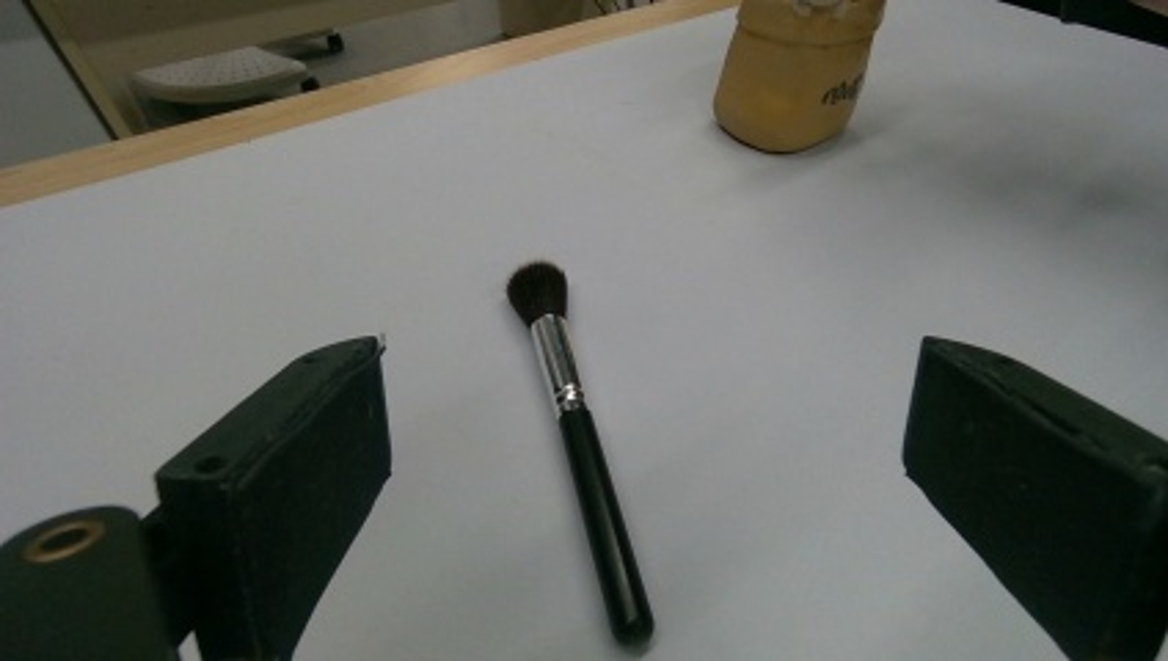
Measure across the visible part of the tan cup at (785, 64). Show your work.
Actual span ≈ 7.5 cm
Edge pixels: (728, 49), (861, 86)
Span in the image = √((861 − 728)² + (86 − 49)²) = 138 px
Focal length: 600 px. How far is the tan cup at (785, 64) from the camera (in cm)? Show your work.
Depth = focal length × actual span ÷ span in the image = 600 × 7.5 ÷ 138 = 32.6 cm
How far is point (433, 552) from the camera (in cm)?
18.0
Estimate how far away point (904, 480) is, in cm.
19.5
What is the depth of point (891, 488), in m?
0.194
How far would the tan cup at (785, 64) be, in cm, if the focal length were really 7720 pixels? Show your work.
Depth = focal length × actual span ÷ span in the image = 7720 × 7.5 ÷ 138 = 419.6 cm
